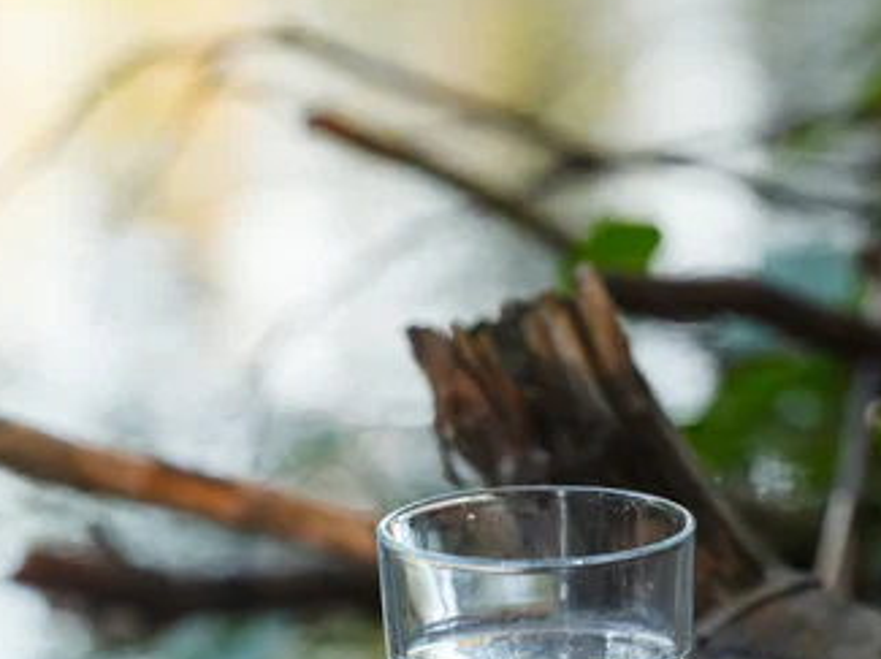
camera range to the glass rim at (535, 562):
73 centimetres
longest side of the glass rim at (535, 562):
8 centimetres
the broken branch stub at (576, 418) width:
6 centimetres
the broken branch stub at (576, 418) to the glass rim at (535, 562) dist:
25 centimetres
